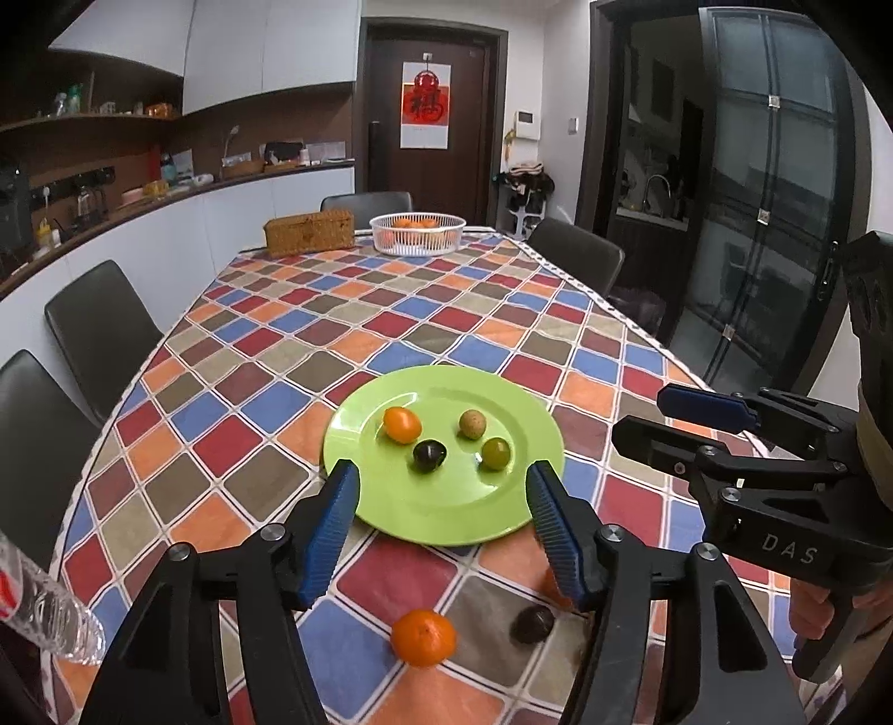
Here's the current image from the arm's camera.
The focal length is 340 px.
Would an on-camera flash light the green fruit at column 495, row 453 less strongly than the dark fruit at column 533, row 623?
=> yes
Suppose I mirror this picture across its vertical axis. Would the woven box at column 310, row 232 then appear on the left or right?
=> right
